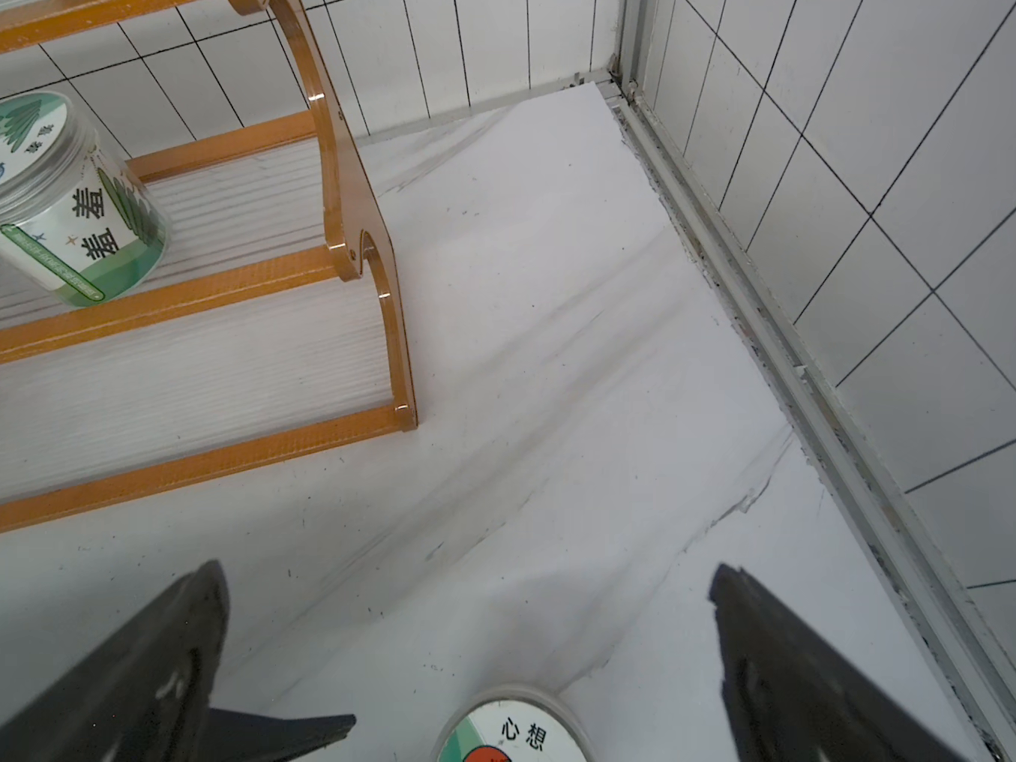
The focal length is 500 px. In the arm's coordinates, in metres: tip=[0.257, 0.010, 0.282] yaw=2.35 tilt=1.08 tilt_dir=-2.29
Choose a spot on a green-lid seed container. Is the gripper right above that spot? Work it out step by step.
Green-lid seed container: at (22, 178)
Spot straight below the gripper: (522, 663)
Gap right in the picture ≈ -0.224 m
Gap up in the picture ≈ 0.175 m
Picture right, in the arm's axes = (cos(yaw), sin(yaw)) = (cos(2.35), sin(2.35)) = (-0.703, 0.711)
Picture up, in the arm's axes = (-sin(yaw), cos(yaw)) = (-0.711, -0.703)
Move = gap right * picture right + gap up * picture up = -0.224 * (-0.703, 0.711) + 0.175 * (-0.711, -0.703) = (0.033, -0.282) m
Goal = tip + move = (0.257, 0.010) + (0.033, -0.282) = (0.290, -0.272) m
Length of the move = sqrt(0.033^2 + (-0.282)^2) = 0.284 m
Lined up (within 0.02 m)? 0.284 >= 0.02, so no
